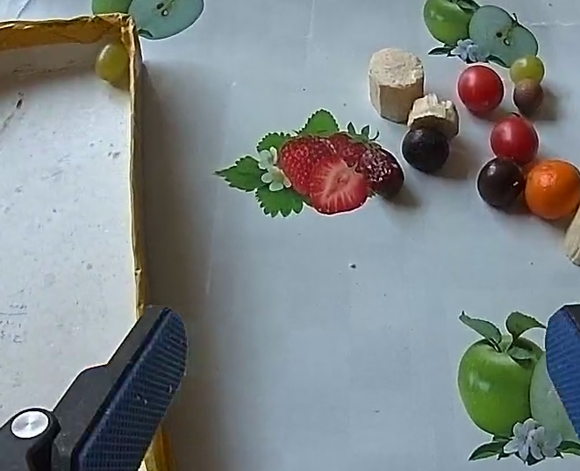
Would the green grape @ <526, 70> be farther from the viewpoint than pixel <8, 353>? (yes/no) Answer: Yes.
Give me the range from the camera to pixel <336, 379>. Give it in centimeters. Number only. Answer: 24.5
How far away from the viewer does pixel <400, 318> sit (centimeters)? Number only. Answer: 26.0
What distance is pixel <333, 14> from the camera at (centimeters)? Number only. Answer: 36.4
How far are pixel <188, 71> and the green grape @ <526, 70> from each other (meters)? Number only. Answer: 0.228
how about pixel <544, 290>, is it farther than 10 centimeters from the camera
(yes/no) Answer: Yes.
